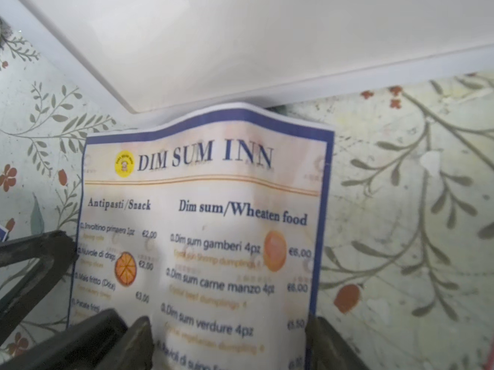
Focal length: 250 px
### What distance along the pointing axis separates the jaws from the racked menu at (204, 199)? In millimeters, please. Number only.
21

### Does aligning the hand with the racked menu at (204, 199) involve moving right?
no

